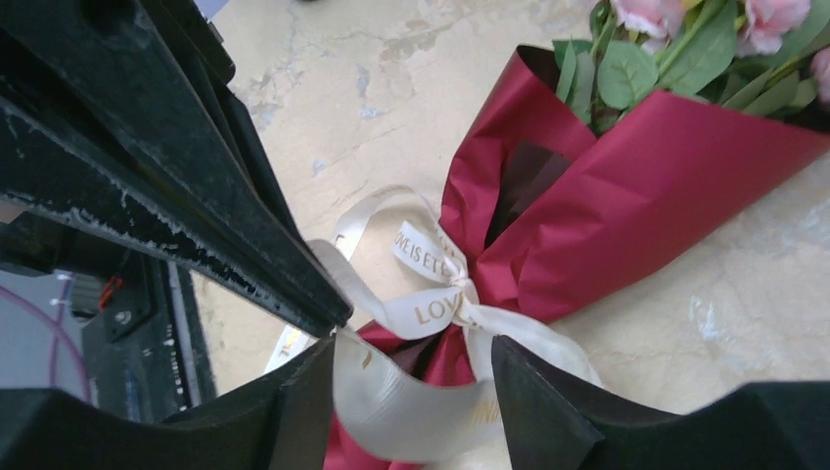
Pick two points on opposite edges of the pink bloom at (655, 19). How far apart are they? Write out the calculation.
Real size ≈ 3.5 cm
Endpoints: (618, 19), (682, 19)
Size in pixels = 682 − 618 = 64 px
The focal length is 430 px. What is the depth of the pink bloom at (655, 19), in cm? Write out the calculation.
Depth = focal length × real size ÷ size in pixels = 430 × 3.5 ÷ 64 = 23.5 cm
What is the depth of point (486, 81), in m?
0.350
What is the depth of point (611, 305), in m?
0.262
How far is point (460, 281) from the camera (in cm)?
24.1
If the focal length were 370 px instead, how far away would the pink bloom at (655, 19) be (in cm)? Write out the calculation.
Depth = focal length × real size ÷ size in pixels = 370 × 3.5 ÷ 64 = 20.2 cm
